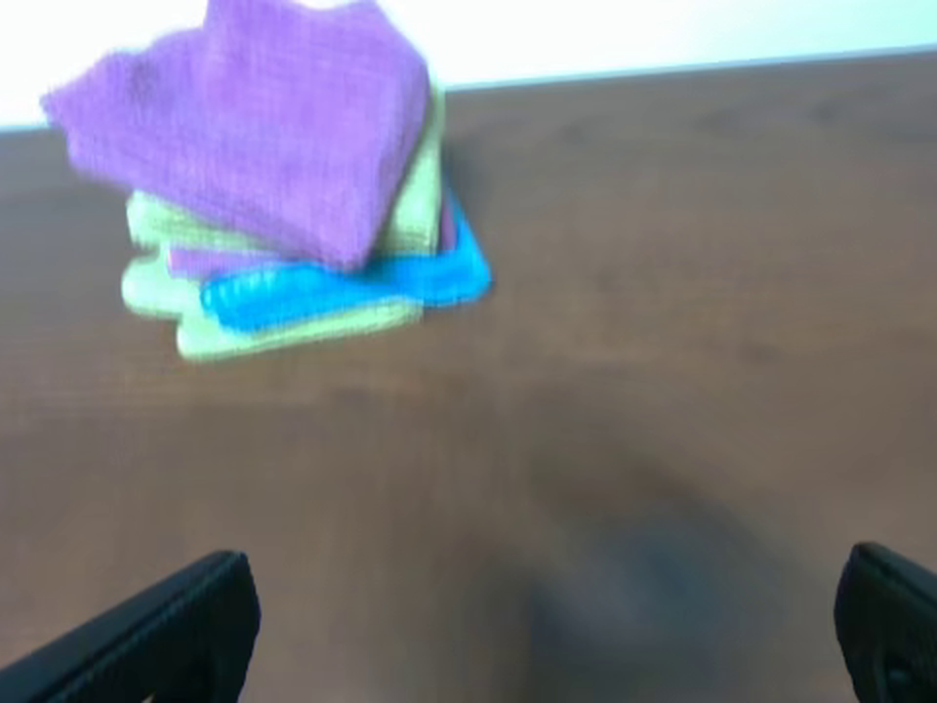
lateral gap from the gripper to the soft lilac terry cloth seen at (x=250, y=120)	Left: 0.139 m
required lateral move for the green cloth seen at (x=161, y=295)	Left
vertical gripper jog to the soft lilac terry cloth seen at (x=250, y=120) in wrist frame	Up: 0.039 m
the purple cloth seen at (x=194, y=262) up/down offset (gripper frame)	Down: 0.029 m
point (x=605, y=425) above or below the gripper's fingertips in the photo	Above
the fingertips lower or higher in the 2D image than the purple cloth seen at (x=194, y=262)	Lower
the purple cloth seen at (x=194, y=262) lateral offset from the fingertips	Left: 0.177 m
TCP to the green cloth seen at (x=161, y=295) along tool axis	0.263 m
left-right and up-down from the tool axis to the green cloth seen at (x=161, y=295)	Left: 0.213 m and down: 0.055 m
